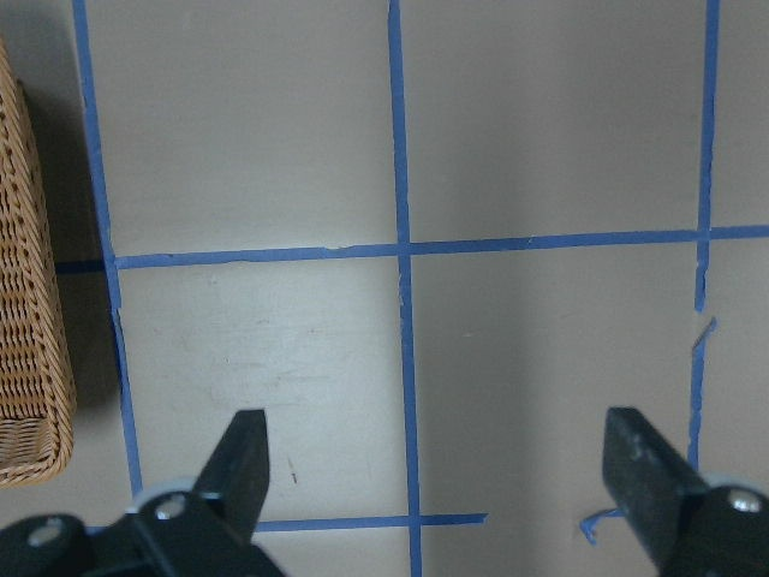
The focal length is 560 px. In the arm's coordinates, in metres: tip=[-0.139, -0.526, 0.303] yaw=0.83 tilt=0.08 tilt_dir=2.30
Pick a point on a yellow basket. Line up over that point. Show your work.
Yellow basket: pixel (25, 438)
Where the gripper would land: (414, 287)
Gap right in the image ≈ -0.305 m
Gap up in the image ≈ -0.110 m
Image right, in the arm's axes = (cos(yaw), sin(yaw)) = (cos(0.83), sin(0.83)) = (0.675, 0.738)
Image up, in the arm's axes = (-sin(yaw), cos(yaw)) = (-0.738, 0.675)
Move = gap right × image right + gap up × image up = -0.305 × (0.675, 0.738) + (-0.110) × (-0.738, 0.675) = (-0.125, -0.299) m
Target = tip + move = (-0.139, -0.526) + (-0.125, -0.299) = (-0.264, -0.825) m
Distance to move = √((-0.125)² + (-0.299)²) = 0.324 m
Lined up before moving (within 0.02 m)? 0.324 ≥ 0.02, so no
